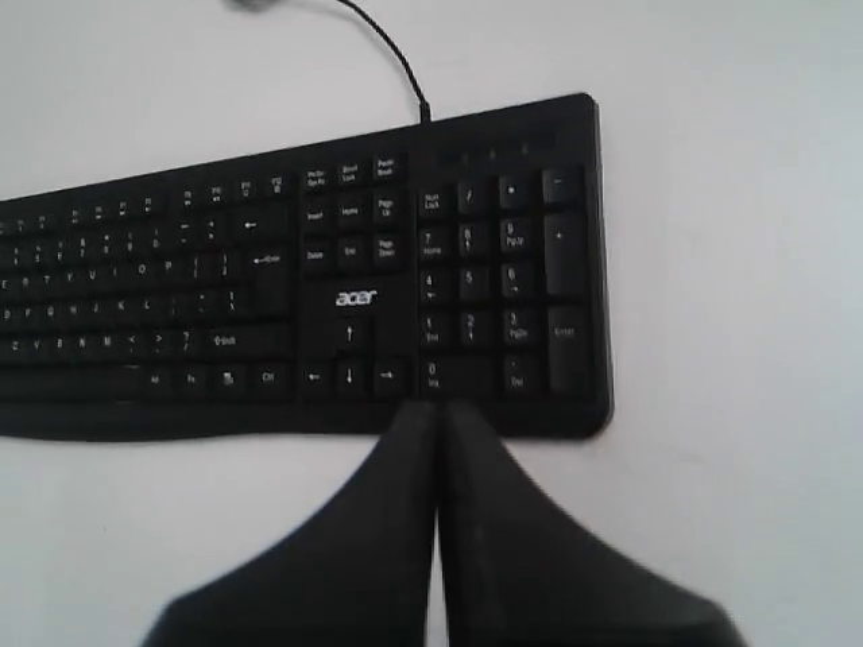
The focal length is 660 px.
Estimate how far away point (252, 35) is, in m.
0.398
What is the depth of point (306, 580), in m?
0.060
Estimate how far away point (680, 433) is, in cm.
26.3
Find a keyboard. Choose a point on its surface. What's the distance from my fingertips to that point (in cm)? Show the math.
Where the fingertips would meet: at (439, 483), depth ≈ 12.0 cm
Keyboard: at (298, 290), depth ≈ 32.8 cm
Forward = object depth − fingertip depth = 32.8 − 12.0 = 20.8 cm
Right of the fingertips ≈ -6.7 cm
Down from the fingertips ≈ -3.7 cm
Straight-line distance = √(forward² + right² + down²) = √(20.8² + (-6.7)² + (-3.7)²) = 22.2 cm
